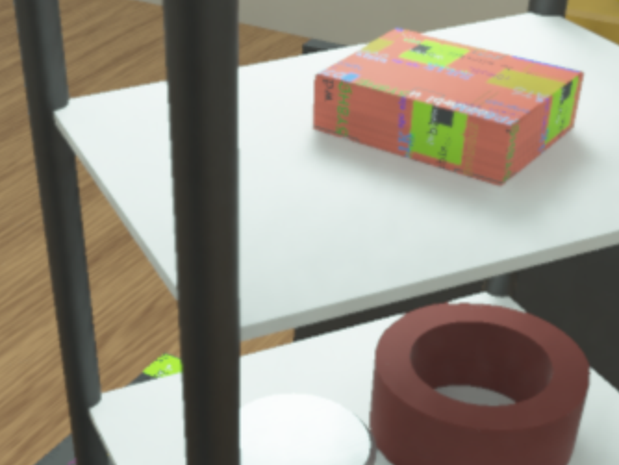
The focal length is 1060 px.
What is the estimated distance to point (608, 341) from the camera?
105.5 centimetres

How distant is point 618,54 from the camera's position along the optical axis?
58.6cm

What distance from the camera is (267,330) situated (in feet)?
1.225

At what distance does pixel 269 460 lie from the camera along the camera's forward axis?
0.532 metres

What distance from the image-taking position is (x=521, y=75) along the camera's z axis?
49.0cm
